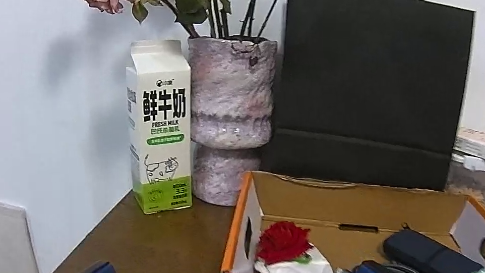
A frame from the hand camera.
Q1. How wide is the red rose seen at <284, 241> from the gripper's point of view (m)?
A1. 0.053 metres.

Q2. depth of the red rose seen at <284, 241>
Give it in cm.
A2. 38.5 centimetres.

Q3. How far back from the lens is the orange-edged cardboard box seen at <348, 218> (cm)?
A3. 50.5 centimetres.

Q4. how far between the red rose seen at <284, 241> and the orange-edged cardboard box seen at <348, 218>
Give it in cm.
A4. 16.0 centimetres.

